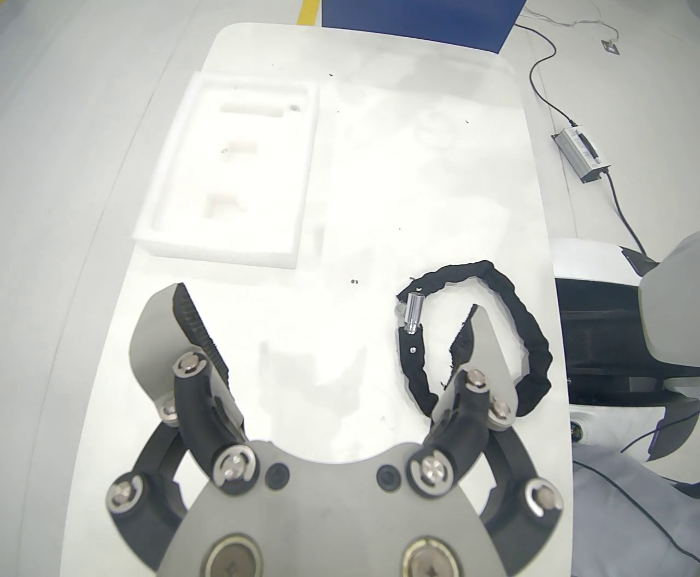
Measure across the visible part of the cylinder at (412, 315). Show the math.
Real size ≈ 5.0 cm
Edges: (409, 334), (416, 292)
Apparent size = sqrt((416 - 409)^2 + (334 - 292)^2) = 43 px
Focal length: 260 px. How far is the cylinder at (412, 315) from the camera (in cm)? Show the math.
Distance from the camera = focal length * real size / apparent size = 260 * 5.0 / 43 = 30.2 cm
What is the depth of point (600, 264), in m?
0.670
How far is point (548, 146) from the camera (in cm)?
123.6
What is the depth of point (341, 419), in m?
0.302
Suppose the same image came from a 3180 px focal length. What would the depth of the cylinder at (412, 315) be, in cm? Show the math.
Distance from the camera = focal length * real size / apparent size = 3180 * 5.0 / 43 = 369.8 cm
